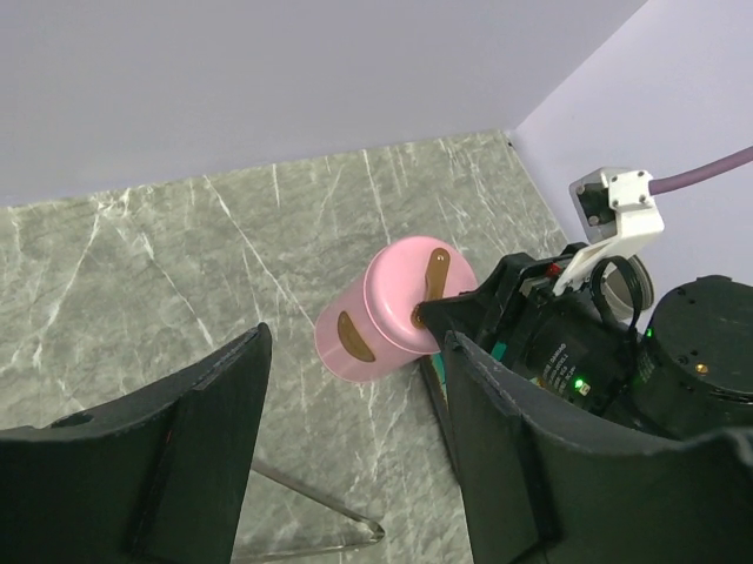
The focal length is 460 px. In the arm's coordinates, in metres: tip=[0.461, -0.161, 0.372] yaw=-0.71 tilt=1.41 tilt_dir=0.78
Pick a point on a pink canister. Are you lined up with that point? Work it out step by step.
Pink canister: at (370, 331)
Going straight down, the gripper lands at: (203, 466)
Offset right in the picture ≈ 0.109 m
Offset up in the picture ≈ 0.109 m
Picture right, in the arm's axes = (cos(yaw), sin(yaw)) = (cos(-0.71), sin(-0.71)) = (0.758, -0.652)
Picture up, in the arm's axes = (-sin(yaw), cos(yaw)) = (0.652, 0.758)
Move = offset right × picture right + offset up × picture up = 0.109 × (0.758, -0.652) + 0.109 × (0.652, 0.758) = (0.154, 0.012) m
New position = tip + move = (0.461, -0.161) + (0.154, 0.012) = (0.615, -0.149) m
Length of the move = √(0.154² + 0.012²) = 0.154 m
Lined up (within 0.02 m)? 0.154 ≥ 0.02, so no
